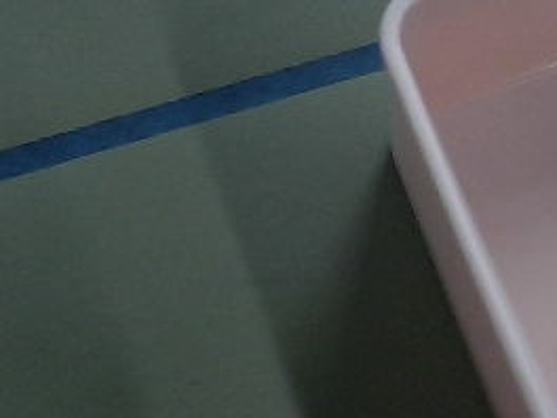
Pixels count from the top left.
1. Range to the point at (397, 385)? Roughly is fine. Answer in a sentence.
Along the camera's viewing axis, the point at (397, 385) is 32 centimeters out.
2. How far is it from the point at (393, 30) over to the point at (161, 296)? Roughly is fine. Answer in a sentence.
The distance from the point at (393, 30) to the point at (161, 296) is 13 centimeters.
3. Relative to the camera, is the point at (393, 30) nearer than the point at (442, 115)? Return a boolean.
True
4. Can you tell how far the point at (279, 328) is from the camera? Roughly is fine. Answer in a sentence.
Looking through the camera, the point at (279, 328) is about 32 centimeters away.
